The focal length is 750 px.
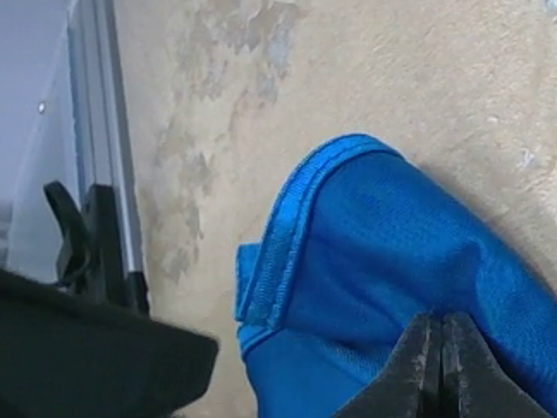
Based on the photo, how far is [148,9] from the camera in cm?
41.4

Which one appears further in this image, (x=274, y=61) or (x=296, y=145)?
(x=274, y=61)

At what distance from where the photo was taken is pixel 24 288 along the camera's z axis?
0.147 meters

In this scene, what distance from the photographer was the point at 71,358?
0.145 metres

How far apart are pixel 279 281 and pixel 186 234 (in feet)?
0.535

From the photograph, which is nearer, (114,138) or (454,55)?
(454,55)

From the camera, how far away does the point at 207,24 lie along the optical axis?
1.074 feet

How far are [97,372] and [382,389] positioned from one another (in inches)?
2.55

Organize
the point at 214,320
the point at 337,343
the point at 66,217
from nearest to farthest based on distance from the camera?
the point at 337,343 < the point at 214,320 < the point at 66,217

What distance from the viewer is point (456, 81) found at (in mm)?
166

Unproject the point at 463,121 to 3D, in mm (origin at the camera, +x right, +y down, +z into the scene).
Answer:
(41, -19, 162)

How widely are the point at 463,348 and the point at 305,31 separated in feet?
0.487

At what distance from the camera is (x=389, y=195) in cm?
14.8

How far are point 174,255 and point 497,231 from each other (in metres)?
0.207

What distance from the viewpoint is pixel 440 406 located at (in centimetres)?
9.6

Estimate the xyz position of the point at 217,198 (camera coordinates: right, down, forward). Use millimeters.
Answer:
(-21, -4, 295)

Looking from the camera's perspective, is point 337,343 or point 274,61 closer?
point 337,343

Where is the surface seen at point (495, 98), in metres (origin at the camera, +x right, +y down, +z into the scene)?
(0.045, -0.023, 0.153)

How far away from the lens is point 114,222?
16.06 inches

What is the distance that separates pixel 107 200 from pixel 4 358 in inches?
11.10

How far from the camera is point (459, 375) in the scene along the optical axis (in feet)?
0.334

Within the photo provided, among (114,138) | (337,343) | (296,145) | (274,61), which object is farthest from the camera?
(114,138)
